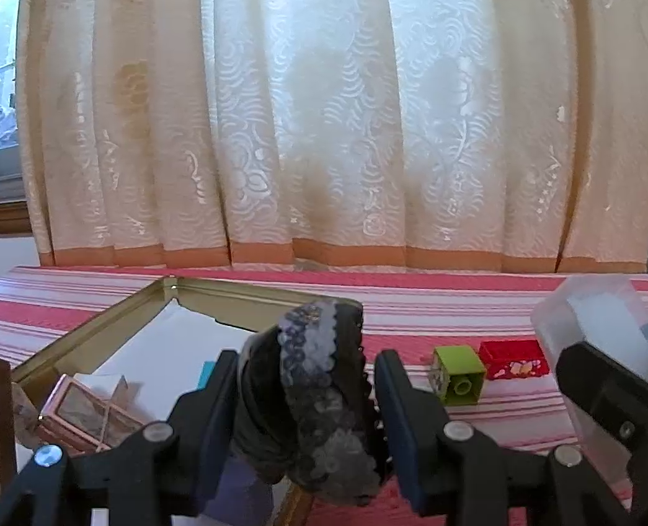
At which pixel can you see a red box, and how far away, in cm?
[514,360], 27.9 cm

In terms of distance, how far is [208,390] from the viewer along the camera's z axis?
95mm

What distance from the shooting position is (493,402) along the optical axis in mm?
259

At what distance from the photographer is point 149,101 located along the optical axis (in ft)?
1.385

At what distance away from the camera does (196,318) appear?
350 millimetres

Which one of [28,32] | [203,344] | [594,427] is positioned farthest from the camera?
[28,32]

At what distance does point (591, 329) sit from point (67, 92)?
1.969ft

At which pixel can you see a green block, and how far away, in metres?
(459, 373), 0.251 metres

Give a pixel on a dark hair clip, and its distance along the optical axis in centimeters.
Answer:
(319, 398), 10.7 centimeters

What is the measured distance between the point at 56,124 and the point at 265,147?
0.320 meters

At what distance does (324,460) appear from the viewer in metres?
0.095

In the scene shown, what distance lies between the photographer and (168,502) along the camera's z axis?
0.062 metres

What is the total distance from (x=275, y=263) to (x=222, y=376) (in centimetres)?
41.9

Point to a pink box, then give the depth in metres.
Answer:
(90, 414), 0.160 metres

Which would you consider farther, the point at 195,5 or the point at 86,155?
the point at 86,155

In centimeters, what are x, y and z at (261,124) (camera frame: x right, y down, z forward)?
(-7.5, -17.0, 44.0)

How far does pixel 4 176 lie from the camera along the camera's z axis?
0.561 meters

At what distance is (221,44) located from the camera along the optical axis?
1.281 feet

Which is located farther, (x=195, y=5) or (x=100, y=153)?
(x=100, y=153)

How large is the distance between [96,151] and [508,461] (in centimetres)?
55.1

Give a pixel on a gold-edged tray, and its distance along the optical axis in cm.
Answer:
(115, 318), 28.1 cm

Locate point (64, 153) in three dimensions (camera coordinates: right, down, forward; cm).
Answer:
(-37.4, -16.0, 43.9)
